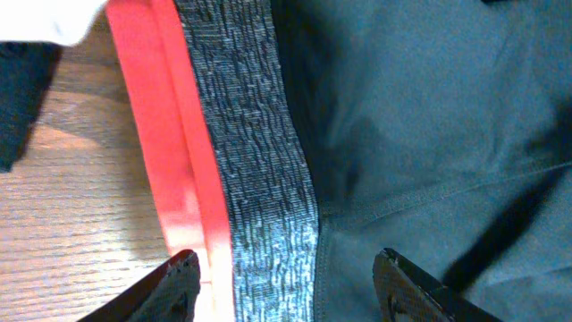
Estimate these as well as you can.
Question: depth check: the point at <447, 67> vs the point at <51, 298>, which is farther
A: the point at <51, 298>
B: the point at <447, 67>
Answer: B

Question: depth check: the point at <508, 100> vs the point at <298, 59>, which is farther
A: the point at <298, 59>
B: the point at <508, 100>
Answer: B

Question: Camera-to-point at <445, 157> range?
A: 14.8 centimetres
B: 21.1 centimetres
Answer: A

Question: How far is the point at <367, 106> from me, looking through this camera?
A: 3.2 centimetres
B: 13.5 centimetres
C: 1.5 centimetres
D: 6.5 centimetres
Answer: B

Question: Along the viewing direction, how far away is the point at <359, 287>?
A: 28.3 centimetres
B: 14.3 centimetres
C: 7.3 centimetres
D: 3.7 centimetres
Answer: B

